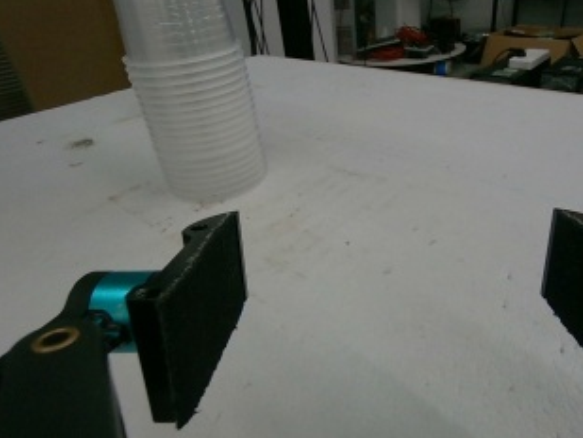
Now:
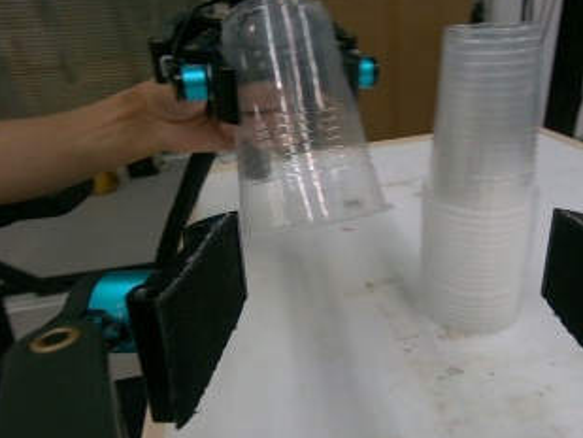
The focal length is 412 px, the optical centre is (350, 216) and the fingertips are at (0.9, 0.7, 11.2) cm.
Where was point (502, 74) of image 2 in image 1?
out of view
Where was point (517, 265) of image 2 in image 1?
[250, 118]
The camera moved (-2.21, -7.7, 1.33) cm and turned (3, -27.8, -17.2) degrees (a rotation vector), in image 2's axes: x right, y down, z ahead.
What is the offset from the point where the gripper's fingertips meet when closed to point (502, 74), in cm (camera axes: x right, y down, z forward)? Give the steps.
Match in image 1: out of view, so can't triangulate
Depth ≈ 20.2 cm
Right of the camera = (x - centre x) * depth / focal length = (502 - 350) * 20.2 / 412 = 7.5 cm
Down from the camera = (y - centre y) * depth / focal length = (74 - 216) * 20.2 / 412 = -7.0 cm
Offset = (right, down, depth) - fingertips = (7.5, -7.0, 20.2) - (0.9, 0.7, 11.2) = (6.6, -7.7, 9.0) cm
Between the fingers? no
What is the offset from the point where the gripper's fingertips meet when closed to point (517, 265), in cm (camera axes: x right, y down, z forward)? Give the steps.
Match in image 1: (250, 118)
Lens distortion: small
Corrected for the turn = (250, 118) rotated by (-3, 27.8, 17.2) degrees = (482, 144)
Shift in y = 144 - 265 = -121 px
Pixels from centre = 144 - 216 = -72 px
Depth = (focal length * move down - pixels from centre * move ahead) / shift = (412 * (-7.7) - (-72) * 1.33) / (-121) = (-3172.4 - (-95.76)) / (-121) = -3076.64 / (-121) = 25.4 cm
Right of the camera = (x - centre x) * depth / focal length = (517 - 350) * 25.4 / 412 = 10.3 cm
Down from the camera = (y - centre y) * depth / focal length = (265 - 216) * 25.4 / 412 = 3.0 cm
Offset = (right, down, depth) - fingertips = (10.3, 3.0, 25.4) - (0.9, 0.7, 11.2) = (9.4, 2.3, 14.2) cm
Between the fingers? no
